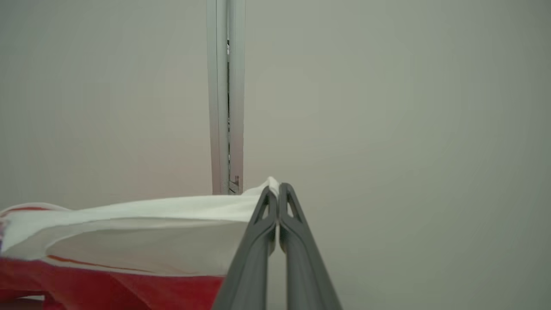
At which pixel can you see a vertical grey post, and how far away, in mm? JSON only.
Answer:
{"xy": [222, 94], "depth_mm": 434}

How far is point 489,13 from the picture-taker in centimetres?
36.5

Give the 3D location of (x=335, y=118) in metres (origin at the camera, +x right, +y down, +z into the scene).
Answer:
(0.123, -0.107, 0.435)

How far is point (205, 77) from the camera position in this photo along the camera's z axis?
424 mm

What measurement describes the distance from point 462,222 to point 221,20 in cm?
66.9

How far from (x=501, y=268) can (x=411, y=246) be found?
24.8 cm

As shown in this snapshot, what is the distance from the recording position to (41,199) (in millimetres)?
508

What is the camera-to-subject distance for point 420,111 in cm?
42.1

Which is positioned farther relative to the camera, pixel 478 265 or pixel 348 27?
pixel 478 265

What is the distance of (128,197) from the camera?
0.501m

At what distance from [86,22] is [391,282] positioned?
0.874m

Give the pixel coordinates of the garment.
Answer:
(129, 223)

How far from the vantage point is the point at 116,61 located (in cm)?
41.3

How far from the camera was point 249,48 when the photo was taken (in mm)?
404

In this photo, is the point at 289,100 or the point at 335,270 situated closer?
the point at 289,100

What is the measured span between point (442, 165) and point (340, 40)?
334 millimetres

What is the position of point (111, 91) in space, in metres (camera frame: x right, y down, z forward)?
(-0.339, -0.165, 0.433)

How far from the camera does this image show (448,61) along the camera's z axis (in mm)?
393
